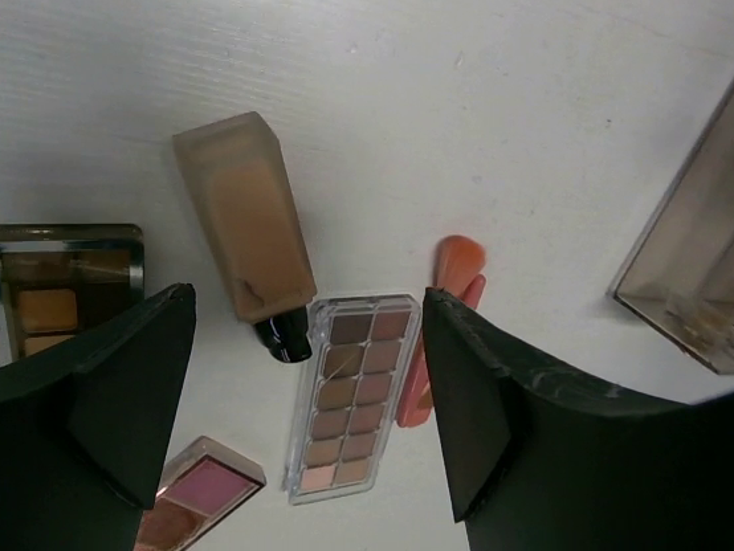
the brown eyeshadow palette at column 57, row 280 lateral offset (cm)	left 9.0
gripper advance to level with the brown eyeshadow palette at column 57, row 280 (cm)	2.3
